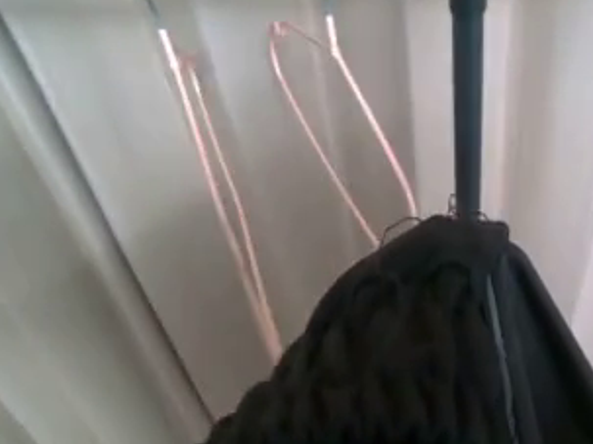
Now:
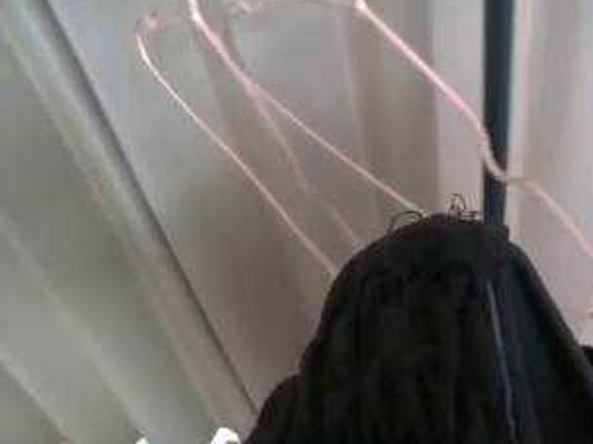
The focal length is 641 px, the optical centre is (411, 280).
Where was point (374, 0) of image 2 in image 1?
[347, 40]
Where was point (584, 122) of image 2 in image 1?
[558, 158]
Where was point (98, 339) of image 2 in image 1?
[73, 372]
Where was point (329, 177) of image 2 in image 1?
[305, 211]
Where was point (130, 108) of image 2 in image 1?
[103, 144]
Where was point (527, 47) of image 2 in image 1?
[500, 85]
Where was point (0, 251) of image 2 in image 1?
out of view
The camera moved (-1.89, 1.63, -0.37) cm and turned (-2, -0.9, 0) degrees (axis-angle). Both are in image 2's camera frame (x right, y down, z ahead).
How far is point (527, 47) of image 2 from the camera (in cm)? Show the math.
Same point in image 1: (500, 85)
Lens distortion: small
With the camera's turn undone = (500, 85) rotated by (2, 0.9, 0) degrees = (511, 60)
Parallax in x = 511 − 527 = -16 px
Pixels from centre = 511 − 411 = 100 px
Depth = (focal length × move right − pixels from centre × move ahead) / parallax = (641 × (-1.89) − 100 × (-0.37)) / (-16) = (-1211.49 − (-37)) / (-16) = -1174.49 / (-16) = 73.4 cm
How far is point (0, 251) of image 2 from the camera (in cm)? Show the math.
Same point in image 1: out of view, so can't triangulate
Depth ≈ 92.1 cm
